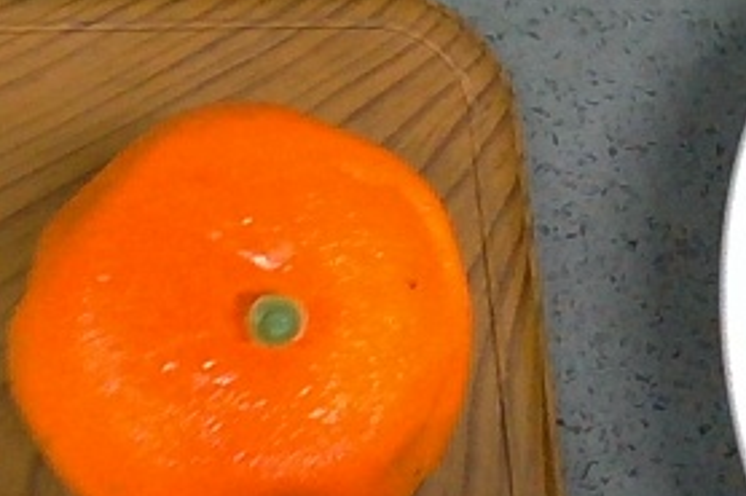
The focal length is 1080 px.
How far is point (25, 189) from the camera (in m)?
0.210
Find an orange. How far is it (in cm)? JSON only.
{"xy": [240, 328], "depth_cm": 15.0}
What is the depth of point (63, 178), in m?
0.211
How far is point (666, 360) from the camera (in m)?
0.234
